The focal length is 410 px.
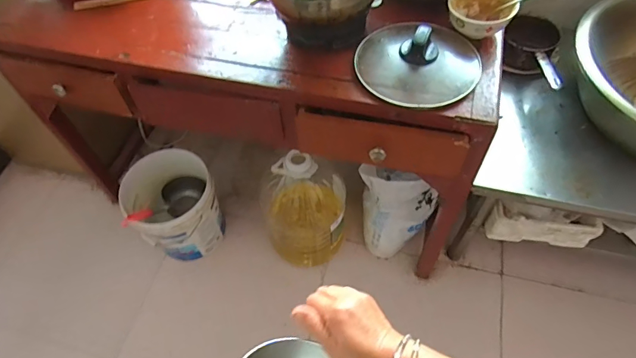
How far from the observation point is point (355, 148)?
2.885ft

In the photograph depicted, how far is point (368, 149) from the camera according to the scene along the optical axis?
2.850ft

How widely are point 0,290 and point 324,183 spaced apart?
4.468 ft

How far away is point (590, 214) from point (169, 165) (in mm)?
1379

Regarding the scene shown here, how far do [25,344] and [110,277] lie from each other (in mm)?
385

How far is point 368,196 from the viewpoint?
132.6cm

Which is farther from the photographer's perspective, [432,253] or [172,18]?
[432,253]

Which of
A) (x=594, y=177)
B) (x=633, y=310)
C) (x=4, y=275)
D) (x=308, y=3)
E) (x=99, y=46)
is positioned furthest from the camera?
(x=4, y=275)

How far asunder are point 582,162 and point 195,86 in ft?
3.665

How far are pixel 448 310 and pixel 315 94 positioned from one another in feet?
3.363

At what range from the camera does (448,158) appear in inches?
32.71

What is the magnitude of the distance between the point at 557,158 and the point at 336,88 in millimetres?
841

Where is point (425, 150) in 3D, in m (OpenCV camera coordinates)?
(0.218, -0.058, 0.832)

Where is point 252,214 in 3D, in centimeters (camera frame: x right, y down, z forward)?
(-25.7, 13.7, 158.6)

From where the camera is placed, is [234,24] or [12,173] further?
[12,173]

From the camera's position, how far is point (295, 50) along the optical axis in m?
0.864

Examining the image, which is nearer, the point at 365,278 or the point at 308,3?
the point at 308,3

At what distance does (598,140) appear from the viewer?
1.142m

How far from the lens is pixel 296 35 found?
82.6 centimetres

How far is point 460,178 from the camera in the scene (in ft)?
2.913

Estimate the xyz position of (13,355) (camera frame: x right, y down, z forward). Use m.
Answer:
(-1.190, 0.692, 1.557)

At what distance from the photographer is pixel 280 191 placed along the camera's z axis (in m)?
1.196

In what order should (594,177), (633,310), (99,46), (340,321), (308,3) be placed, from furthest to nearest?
1. (633,310)
2. (594,177)
3. (99,46)
4. (308,3)
5. (340,321)
